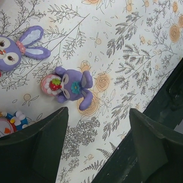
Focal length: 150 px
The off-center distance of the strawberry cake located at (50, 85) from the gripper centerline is 0.06m to the left.
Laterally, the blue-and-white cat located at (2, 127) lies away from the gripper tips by 0.10m to the left.
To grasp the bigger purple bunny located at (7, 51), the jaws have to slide left.
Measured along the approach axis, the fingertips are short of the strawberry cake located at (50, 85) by 0.04m.
